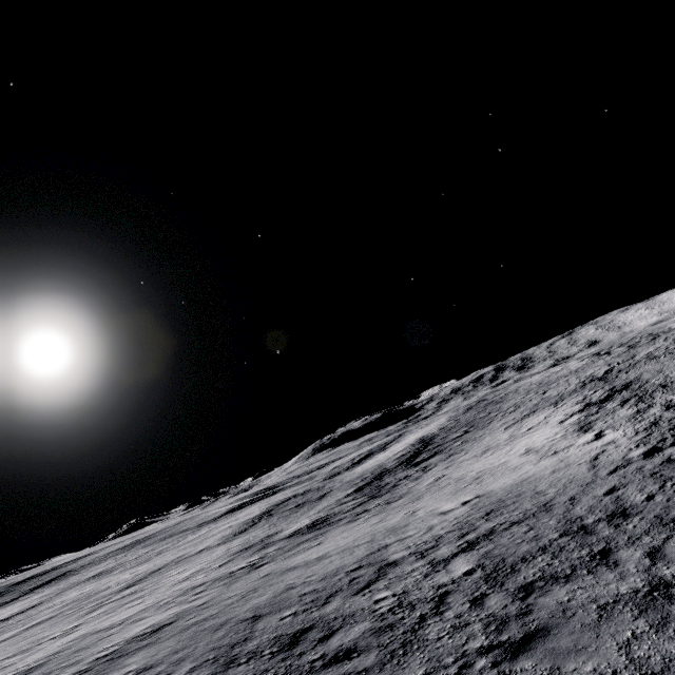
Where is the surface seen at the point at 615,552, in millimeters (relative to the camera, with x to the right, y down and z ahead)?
(6813, 5261, 8273)

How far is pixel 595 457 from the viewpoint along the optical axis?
1500 centimetres

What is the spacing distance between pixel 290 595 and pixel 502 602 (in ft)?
26.5

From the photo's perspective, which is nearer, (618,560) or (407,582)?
(618,560)

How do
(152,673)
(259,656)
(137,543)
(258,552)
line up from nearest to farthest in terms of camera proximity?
(259,656) < (152,673) < (258,552) < (137,543)

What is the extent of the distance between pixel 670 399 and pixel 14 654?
1514 inches

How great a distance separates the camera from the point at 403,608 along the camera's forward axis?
9141 mm

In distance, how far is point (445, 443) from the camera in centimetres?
3547

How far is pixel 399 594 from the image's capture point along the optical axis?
32.6 feet

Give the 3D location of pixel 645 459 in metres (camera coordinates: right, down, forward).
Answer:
(11.58, 4.57, 12.66)

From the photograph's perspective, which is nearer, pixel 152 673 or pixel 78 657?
pixel 152 673

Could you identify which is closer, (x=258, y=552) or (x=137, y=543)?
(x=258, y=552)

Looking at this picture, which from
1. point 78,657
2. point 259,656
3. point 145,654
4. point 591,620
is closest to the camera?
point 591,620

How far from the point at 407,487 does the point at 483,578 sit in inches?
650

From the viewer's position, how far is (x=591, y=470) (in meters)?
13.7

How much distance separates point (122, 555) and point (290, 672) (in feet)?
193

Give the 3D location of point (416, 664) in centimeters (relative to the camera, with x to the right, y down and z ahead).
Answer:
(162, 674, 694)

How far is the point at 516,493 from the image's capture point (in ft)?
48.2

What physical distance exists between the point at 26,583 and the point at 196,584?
66.0 meters

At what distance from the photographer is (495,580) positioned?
8.87 meters

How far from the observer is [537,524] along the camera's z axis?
36.3 feet

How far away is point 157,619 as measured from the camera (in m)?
15.0

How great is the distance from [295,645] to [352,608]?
1.87 metres
